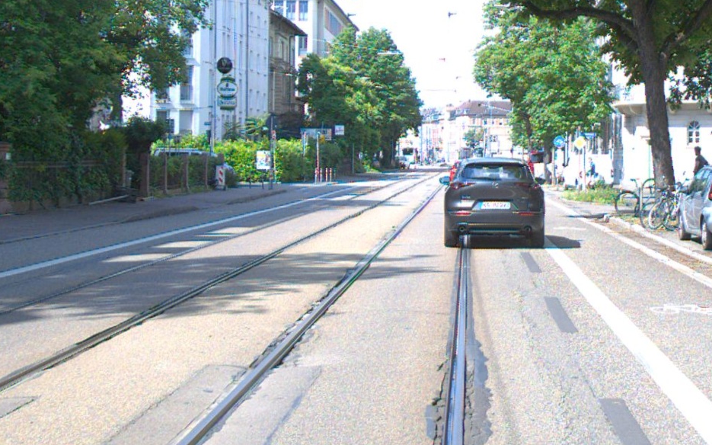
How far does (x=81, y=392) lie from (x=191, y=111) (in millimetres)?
70898

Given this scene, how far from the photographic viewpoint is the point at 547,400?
7933 mm

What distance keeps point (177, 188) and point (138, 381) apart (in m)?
40.1

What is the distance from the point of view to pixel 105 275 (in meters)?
16.7

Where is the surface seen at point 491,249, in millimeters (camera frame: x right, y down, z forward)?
(2363, 460, 21390)

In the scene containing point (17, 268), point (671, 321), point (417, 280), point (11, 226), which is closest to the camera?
point (671, 321)

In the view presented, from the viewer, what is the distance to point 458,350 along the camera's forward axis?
10333 mm

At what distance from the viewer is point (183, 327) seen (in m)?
11.5

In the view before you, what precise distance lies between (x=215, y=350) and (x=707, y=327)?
4.71 meters

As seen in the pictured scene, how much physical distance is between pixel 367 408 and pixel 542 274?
9.27 meters

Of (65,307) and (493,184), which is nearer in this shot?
(65,307)

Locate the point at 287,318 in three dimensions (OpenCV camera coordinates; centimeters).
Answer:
(-65, 88, 1217)

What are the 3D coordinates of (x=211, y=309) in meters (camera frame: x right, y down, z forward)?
(-1.45, 0.84, 12.83)

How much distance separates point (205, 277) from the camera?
16294 mm

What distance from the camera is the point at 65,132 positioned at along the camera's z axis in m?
36.6

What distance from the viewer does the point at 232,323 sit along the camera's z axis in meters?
11.8

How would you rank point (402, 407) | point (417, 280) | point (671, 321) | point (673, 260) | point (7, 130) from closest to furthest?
point (402, 407)
point (671, 321)
point (417, 280)
point (673, 260)
point (7, 130)

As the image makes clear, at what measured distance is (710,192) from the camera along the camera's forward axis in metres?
21.4

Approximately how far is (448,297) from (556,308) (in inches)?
63.9

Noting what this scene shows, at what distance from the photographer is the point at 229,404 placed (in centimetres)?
816

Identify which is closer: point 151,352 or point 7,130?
point 151,352

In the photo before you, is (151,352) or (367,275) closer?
(151,352)

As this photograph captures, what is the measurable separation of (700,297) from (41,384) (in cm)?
829
